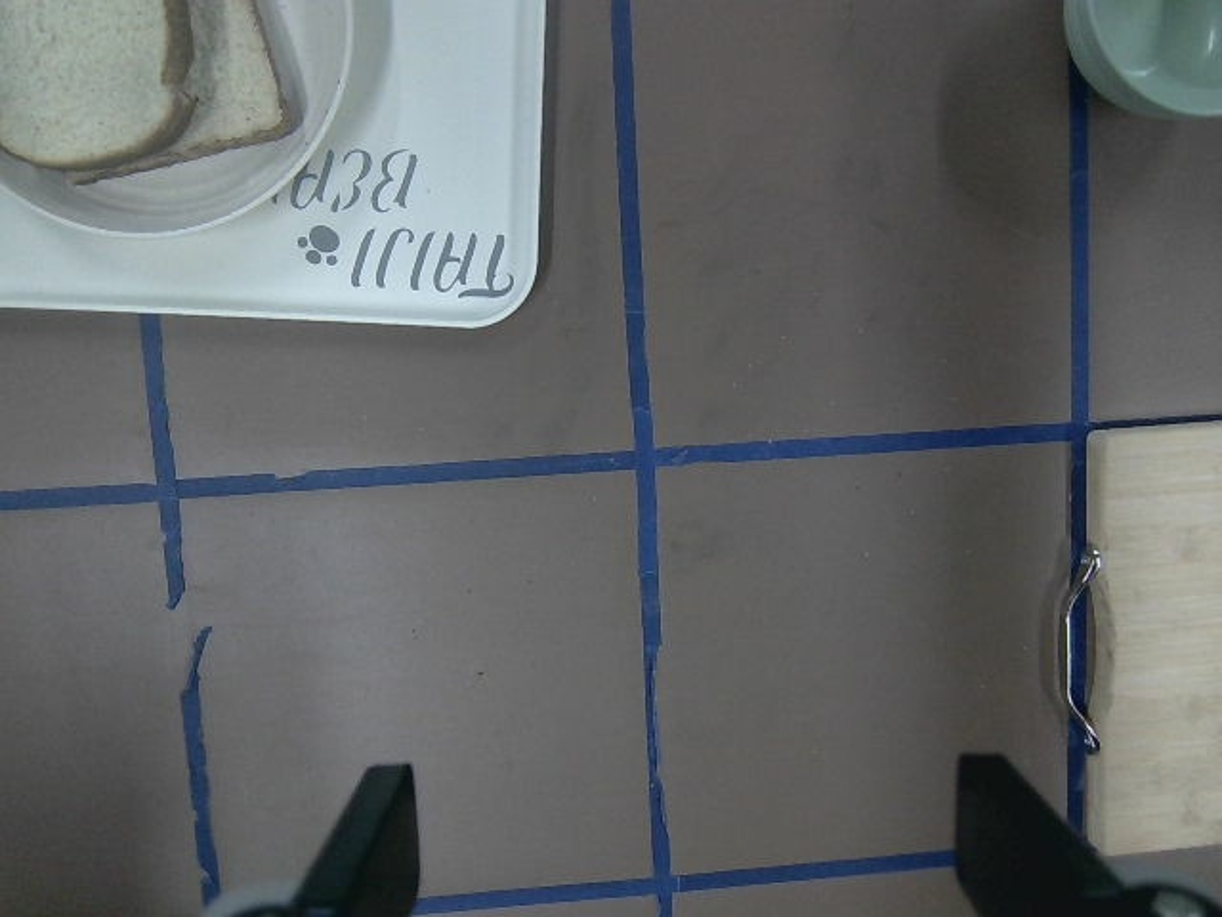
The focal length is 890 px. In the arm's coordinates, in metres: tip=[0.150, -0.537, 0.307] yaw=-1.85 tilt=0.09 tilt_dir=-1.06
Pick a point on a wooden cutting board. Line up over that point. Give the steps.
Wooden cutting board: at (1156, 476)
Where the gripper would land: (603, 542)
Offset right in the picture ≈ 0.293 m
Offset up in the picture ≈ 0.028 m
Picture right, in the arm's axes = (cos(yaw), sin(yaw)) = (cos(-1.85), sin(-1.85)) = (-0.276, -0.961)
Picture up, in the arm's axes = (-sin(yaw), cos(yaw)) = (0.961, -0.276)
Move = offset right × picture right + offset up × picture up = 0.293 × (-0.276, -0.961) + 0.028 × (0.961, -0.276) = (-0.054, -0.289) m
New position = tip + move = (0.150, -0.537) + (-0.054, -0.289) = (0.096, -0.826) m
Distance to move = √((-0.054)² + (-0.289)²) = 0.294 m
Already lined up (within 0.02 m)? 0.294 ≥ 0.02, so no
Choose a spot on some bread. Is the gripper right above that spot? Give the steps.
Bread: at (96, 96)
Where the gripper would land: (603, 542)
Offset right in the picture ≈ -0.233 m
Offset up in the picture ≈ 0.220 m
Picture right, in the arm's axes = (cos(yaw), sin(yaw)) = (cos(-1.85), sin(-1.85)) = (-0.276, -0.961)
Picture up, in the arm's axes = (-sin(yaw), cos(yaw)) = (0.961, -0.276)
Move = offset right × picture right + offset up × picture up = -0.233 × (-0.276, -0.961) + 0.220 × (0.961, -0.276) = (0.276, 0.163) m
New position = tip + move = (0.150, -0.537) + (0.276, 0.163) = (0.426, -0.374) m
Distance to move = √(0.276² + 0.163²) = 0.321 m
Lined up (within 0.02 m)? 0.321 ≥ 0.02, so no
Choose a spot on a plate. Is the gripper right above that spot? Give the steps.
Plate: at (205, 191)
Where the gripper would land: (603, 542)
Offset right in the picture ≈ -0.192 m
Offset up in the picture ≈ 0.180 m
Picture right, in the arm's axes = (cos(yaw), sin(yaw)) = (cos(-1.85), sin(-1.85)) = (-0.276, -0.961)
Picture up, in the arm's axes = (-sin(yaw), cos(yaw)) = (0.961, -0.276)
Move = offset right × picture right + offset up × picture up = -0.192 × (-0.276, -0.961) + 0.180 × (0.961, -0.276) = (0.226, 0.135) m
New position = tip + move = (0.150, -0.537) + (0.226, 0.135) = (0.376, -0.402) m
Distance to move = √(0.226² + 0.135²) = 0.263 m
Lined up (within 0.02 m)? 0.263 ≥ 0.02, so no
